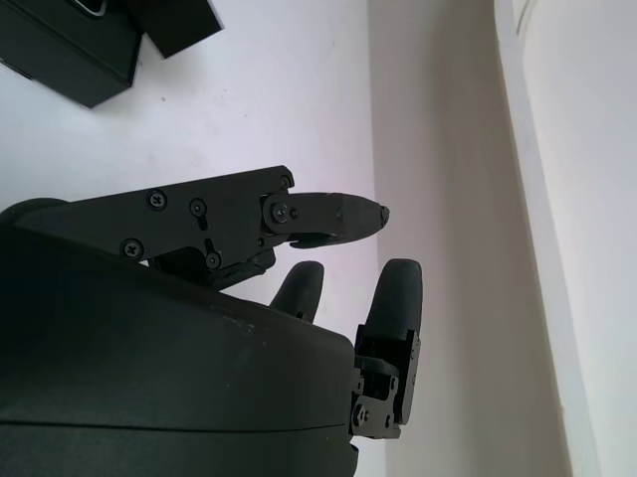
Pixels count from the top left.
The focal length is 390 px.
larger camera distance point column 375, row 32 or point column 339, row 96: point column 375, row 32
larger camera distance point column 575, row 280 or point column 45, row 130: point column 575, row 280
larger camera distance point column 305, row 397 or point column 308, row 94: point column 308, row 94
